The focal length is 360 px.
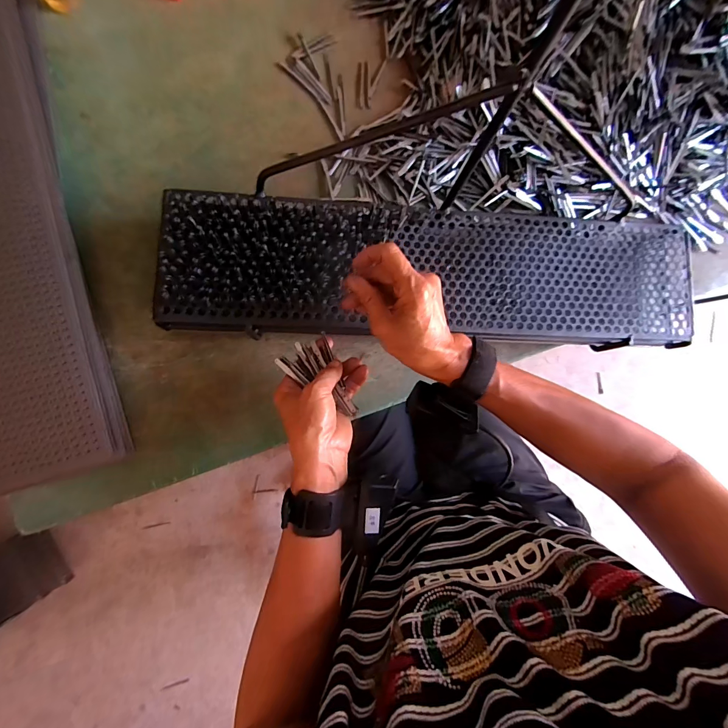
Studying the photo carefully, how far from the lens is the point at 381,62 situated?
0.485 m

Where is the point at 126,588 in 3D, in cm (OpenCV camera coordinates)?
(-57.8, 54.8, 88.4)

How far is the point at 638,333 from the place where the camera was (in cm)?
42.3

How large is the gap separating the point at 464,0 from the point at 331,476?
0.588 metres

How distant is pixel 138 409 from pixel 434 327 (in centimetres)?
35.0

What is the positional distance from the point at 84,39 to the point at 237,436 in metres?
0.526

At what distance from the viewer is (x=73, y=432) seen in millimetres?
379

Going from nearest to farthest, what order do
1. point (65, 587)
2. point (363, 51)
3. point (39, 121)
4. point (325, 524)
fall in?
point (325, 524) → point (39, 121) → point (363, 51) → point (65, 587)

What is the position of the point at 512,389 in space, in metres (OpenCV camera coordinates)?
(0.129, 0.022, 0.316)

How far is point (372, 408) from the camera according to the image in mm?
448

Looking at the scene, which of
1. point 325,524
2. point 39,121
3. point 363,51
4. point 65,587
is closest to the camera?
point 325,524

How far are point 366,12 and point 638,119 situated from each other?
0.377 m

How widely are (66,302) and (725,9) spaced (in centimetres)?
81.0

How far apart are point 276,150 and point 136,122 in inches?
6.91

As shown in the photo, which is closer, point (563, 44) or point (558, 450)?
point (558, 450)

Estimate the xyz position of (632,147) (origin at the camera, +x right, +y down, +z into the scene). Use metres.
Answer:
(0.337, -0.272, 0.455)

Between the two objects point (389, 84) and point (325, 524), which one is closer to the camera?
point (325, 524)

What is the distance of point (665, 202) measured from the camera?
490 millimetres

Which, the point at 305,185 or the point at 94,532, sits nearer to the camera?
the point at 305,185

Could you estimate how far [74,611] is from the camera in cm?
86.3

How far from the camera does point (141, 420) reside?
16.44 inches

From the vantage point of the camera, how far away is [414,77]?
490mm

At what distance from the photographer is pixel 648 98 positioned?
1.433 feet
